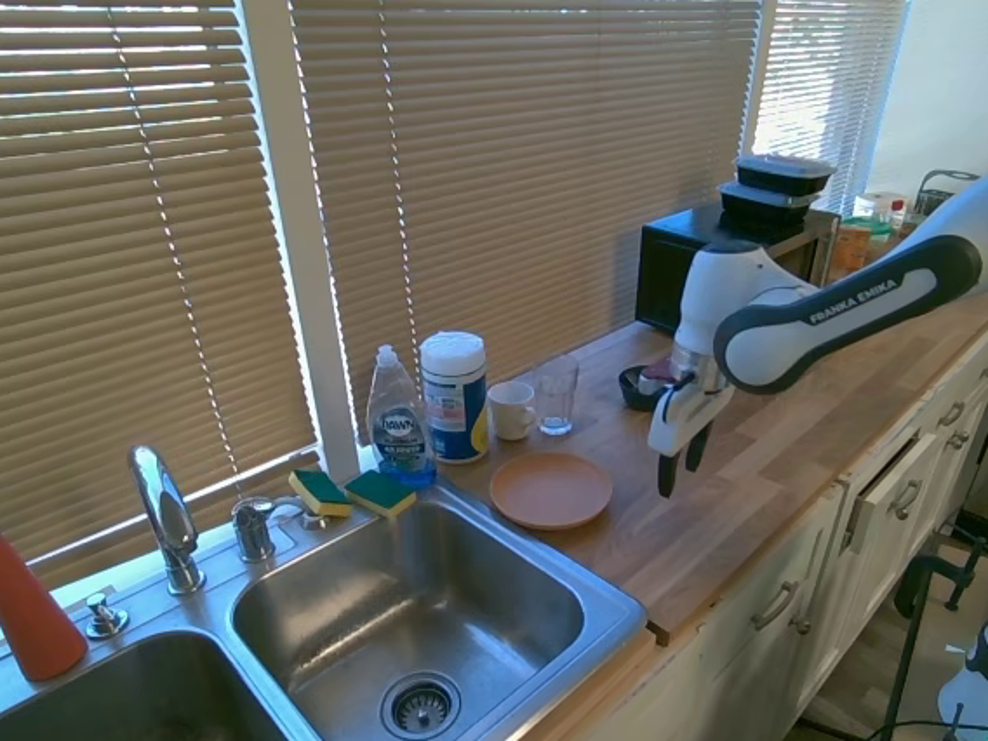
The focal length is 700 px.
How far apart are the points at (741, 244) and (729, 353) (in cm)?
16.0
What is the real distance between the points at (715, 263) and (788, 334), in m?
0.14
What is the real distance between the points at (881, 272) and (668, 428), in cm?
30.2
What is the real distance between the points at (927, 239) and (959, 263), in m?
0.04
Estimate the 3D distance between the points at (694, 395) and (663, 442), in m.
0.07
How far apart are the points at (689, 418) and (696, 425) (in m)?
0.04
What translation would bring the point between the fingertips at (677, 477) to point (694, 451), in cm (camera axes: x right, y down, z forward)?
2.9, -3.7, 1.3
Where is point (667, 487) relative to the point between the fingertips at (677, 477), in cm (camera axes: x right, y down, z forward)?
-2.5, 1.1, -4.2
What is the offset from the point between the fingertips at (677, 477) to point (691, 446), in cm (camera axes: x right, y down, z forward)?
2.4, -4.5, 1.3
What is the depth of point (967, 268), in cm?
63.5
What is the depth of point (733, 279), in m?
0.82
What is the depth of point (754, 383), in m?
0.76
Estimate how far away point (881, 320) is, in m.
0.68
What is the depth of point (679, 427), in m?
0.88
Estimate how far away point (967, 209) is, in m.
0.65
